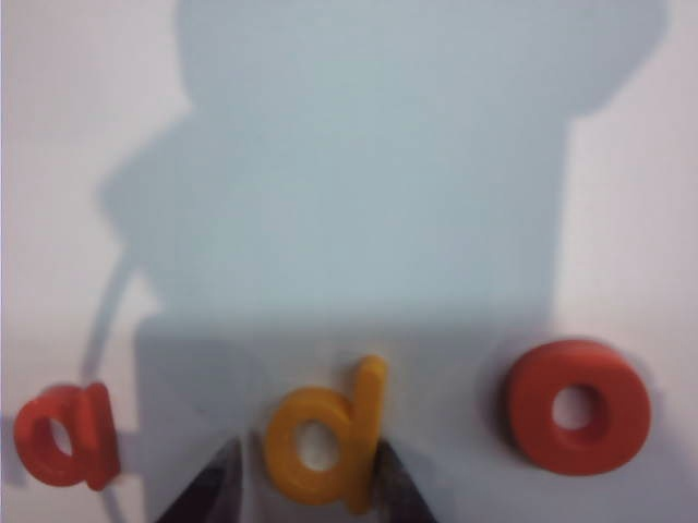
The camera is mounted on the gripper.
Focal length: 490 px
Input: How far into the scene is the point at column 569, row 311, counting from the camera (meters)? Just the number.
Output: 0.089
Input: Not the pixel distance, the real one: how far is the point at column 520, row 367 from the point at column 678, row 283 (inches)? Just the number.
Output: 1.2
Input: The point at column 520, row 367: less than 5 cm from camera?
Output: No.
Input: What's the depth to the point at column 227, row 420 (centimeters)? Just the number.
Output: 10.4
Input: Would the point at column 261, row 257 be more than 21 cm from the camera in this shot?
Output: No.
